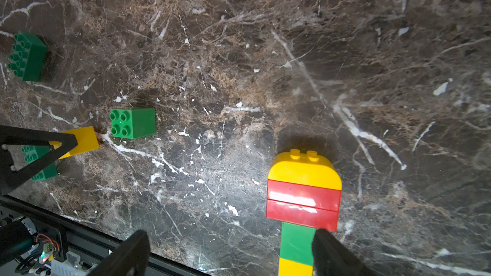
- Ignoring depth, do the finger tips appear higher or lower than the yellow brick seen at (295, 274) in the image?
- Higher.
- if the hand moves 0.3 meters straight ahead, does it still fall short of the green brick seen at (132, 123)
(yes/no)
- No.
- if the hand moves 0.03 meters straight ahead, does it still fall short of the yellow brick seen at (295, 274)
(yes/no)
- Yes.
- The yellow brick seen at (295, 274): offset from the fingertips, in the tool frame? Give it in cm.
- Right 6.4 centimeters, down 11.5 centimeters, forward 4.7 centimeters.
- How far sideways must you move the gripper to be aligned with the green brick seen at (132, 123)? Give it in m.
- Left 0.116 meters.
